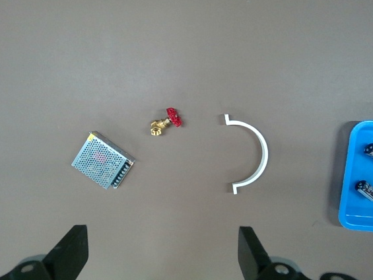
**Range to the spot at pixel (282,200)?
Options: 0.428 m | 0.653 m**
0.653 m

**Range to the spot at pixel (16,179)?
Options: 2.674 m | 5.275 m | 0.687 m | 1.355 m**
0.687 m

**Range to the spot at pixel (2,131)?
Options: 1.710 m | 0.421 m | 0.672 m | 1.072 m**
0.672 m

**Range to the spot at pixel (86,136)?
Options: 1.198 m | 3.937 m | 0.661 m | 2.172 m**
0.661 m

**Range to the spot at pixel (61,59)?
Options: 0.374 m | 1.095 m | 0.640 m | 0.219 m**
0.640 m

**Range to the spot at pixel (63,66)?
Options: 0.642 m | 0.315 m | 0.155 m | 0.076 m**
0.642 m

